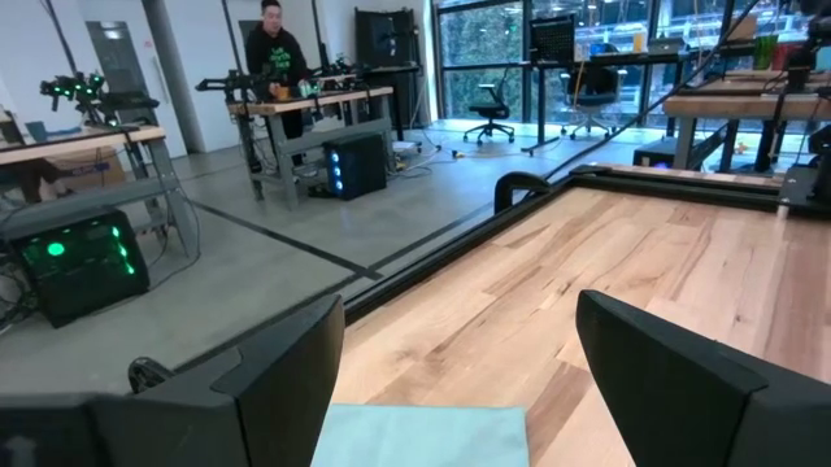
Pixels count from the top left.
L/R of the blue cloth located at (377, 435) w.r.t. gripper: left
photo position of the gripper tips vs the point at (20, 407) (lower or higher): higher
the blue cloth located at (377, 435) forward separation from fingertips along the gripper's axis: 14cm
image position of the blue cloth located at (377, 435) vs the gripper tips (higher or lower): lower
